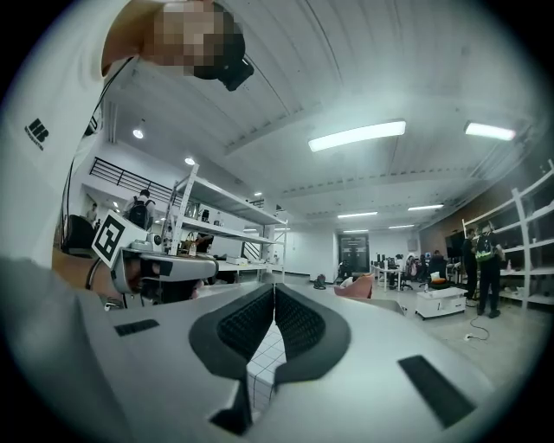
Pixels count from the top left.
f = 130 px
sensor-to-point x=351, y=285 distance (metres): 2.1
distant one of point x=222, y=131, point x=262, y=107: point x=222, y=131
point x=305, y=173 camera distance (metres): 2.7
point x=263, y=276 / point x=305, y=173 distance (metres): 2.4
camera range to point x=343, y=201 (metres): 3.8
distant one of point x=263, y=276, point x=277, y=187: point x=277, y=187
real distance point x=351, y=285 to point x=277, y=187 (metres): 2.9
